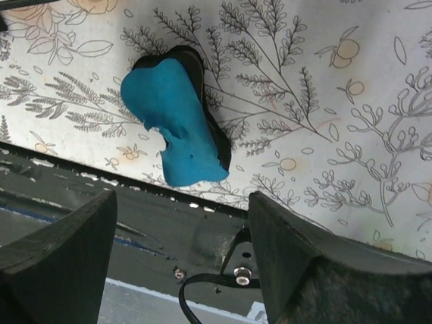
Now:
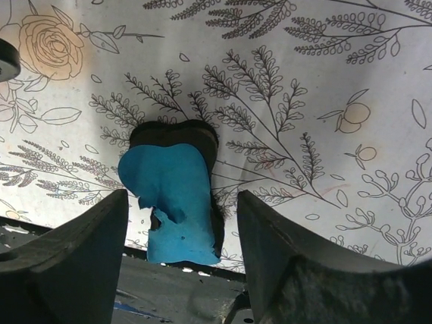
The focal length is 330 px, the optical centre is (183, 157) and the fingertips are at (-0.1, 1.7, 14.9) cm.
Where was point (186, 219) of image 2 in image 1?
[188, 135]
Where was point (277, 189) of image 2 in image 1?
[278, 122]
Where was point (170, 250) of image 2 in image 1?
[183, 170]
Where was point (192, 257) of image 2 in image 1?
[203, 175]
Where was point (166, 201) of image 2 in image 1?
[167, 119]
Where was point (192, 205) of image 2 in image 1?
[190, 119]
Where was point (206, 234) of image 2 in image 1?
[208, 145]
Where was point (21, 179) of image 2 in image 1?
[53, 111]
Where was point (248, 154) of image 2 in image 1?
[254, 87]
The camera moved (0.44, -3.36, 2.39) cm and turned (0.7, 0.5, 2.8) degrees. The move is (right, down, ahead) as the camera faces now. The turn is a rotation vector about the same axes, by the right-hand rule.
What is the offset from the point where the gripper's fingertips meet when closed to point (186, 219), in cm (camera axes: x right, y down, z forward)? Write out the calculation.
Match in image 1: (188, 135)
Lens distortion: small
Without the rotation = (188, 135) rotated by (-0.7, -0.5, -2.8) degrees = (184, 139)
Shift in y = 139 - 219 = -80 px
Pixels from centre = 139 - 157 = -18 px
Depth = (focal length · move down - pixels from centre · move ahead) / shift = (330 · (-3.36) - (-18) · 2.39) / (-80) = (-1108.8 - (-43.02)) / (-80) = -1065.78 / (-80) = 13.3 cm
Right of the camera = (x - centre x) · depth / focal length = (186 - 183) · 13.3 / 330 = 0.1 cm
Down from the camera = (y - centre y) · depth / focal length = (219 - 157) · 13.3 / 330 = 2.5 cm
Offset = (right, down, depth) - fingertips = (0.1, 2.5, 13.3) - (-0.1, 1.7, 14.9) = (0.2, 0.8, -1.6) cm
Between the fingers? yes
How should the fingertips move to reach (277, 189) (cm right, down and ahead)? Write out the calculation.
Match in image 1: (278, 122)
Lens distortion: small
Without the rotation = (278, 122) rotated by (-0.7, -0.5, -2.8) degrees = (273, 122)
Shift in y = 122 - 189 = -67 px
Pixels from centre = 122 - 157 = -35 px
Depth = (focal length · move down - pixels from centre · move ahead) / shift = (330 · (-3.36) - (-35) · 2.39) / (-67) = (-1108.8 - (-83.65)) / (-67) = -1025.15 / (-67) = 15.3 cm
Right of the camera = (x - centre x) · depth / focal length = (277 - 183) · 15.3 / 330 = 4.4 cm
Down from the camera = (y - centre y) · depth / focal length = (189 - 157) · 15.3 / 330 = 1.5 cm
Offset = (right, down, depth) - fingertips = (4.4, 1.5, 15.3) - (-0.1, 1.7, 14.9) = (4.5, -0.2, 0.4) cm
Between the fingers? maybe
